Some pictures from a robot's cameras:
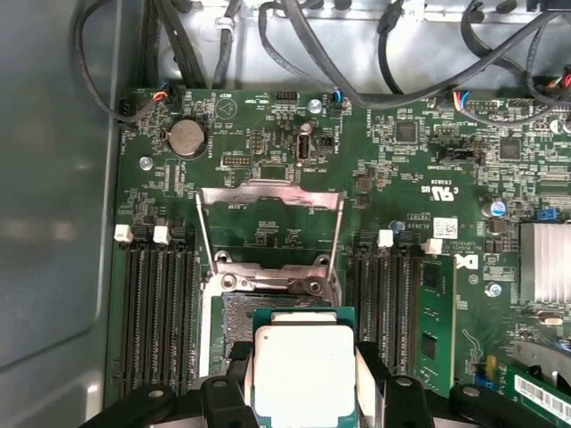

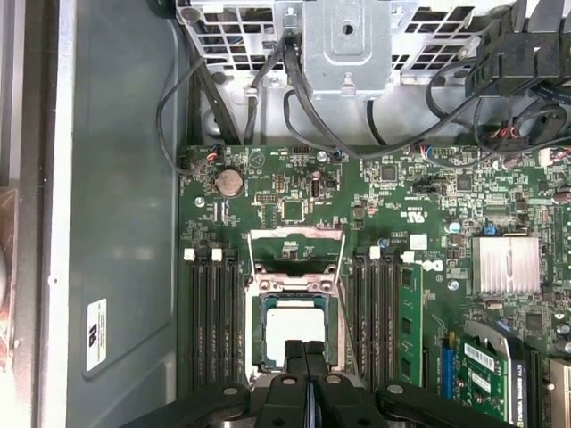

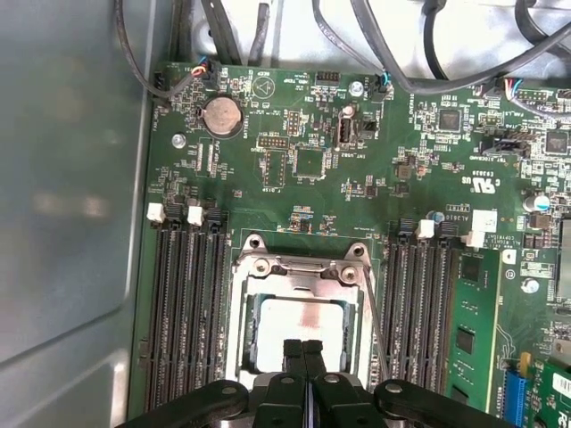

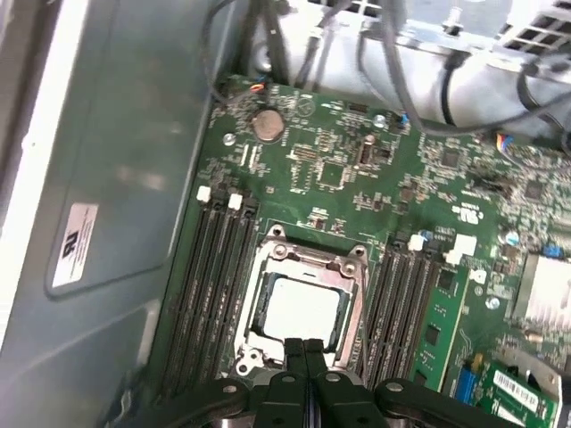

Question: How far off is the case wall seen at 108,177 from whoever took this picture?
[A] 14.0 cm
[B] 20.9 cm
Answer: A

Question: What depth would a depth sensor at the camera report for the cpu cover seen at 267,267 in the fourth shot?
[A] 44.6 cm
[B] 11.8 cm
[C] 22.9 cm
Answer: C

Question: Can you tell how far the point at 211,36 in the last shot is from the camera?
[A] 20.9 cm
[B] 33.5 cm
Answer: A

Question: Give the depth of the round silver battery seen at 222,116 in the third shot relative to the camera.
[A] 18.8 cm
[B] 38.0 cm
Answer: A

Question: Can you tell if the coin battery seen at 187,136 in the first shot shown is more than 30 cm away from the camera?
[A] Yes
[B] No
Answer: B

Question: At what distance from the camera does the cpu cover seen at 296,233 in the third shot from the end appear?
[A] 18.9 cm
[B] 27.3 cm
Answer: B

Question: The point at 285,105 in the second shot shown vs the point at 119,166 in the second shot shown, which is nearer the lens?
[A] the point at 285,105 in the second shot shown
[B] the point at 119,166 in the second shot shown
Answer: B

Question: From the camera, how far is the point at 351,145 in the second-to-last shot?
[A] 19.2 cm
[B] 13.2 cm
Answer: A

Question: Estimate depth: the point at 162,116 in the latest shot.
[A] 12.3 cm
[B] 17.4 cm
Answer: B

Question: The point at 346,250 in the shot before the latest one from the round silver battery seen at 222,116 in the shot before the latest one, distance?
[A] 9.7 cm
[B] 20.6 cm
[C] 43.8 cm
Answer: A

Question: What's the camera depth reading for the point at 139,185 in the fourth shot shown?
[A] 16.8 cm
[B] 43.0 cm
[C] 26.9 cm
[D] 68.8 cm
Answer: A

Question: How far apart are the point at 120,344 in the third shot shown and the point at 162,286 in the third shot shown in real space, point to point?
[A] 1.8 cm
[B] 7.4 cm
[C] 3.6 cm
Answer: C

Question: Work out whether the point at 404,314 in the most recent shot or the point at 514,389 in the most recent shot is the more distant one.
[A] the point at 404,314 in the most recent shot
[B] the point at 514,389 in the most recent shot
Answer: A

